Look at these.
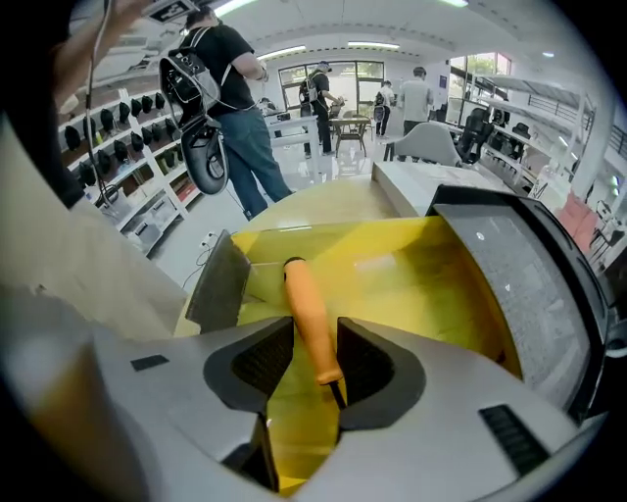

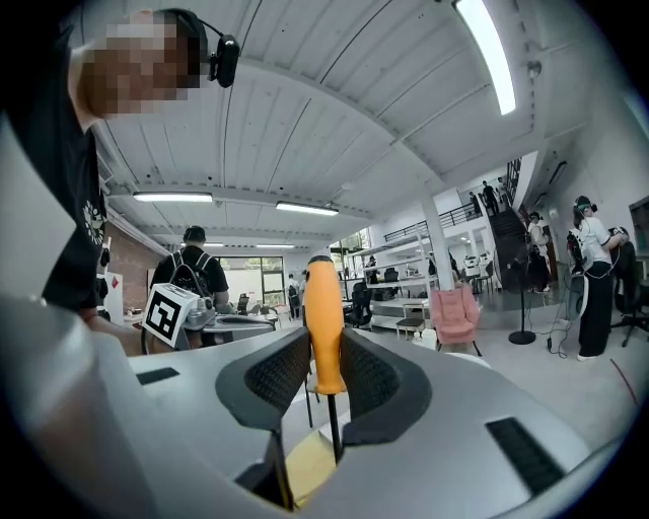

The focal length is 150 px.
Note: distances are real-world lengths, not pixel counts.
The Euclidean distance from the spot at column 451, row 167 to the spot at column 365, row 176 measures 166 cm.
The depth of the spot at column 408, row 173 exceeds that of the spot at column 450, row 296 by 39 cm.
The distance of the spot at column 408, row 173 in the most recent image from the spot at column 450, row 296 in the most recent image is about 219 cm.
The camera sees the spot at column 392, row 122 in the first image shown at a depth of 349 cm.
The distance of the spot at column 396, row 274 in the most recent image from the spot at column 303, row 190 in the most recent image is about 347 cm.
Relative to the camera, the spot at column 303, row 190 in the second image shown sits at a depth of 273 cm.
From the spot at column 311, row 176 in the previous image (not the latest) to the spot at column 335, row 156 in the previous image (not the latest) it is 98 cm.
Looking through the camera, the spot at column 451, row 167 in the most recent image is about 211 cm away.
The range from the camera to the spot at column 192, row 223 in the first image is 170 cm.
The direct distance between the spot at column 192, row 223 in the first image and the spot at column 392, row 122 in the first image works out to 568 cm.
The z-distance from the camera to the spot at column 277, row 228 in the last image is 439 cm.
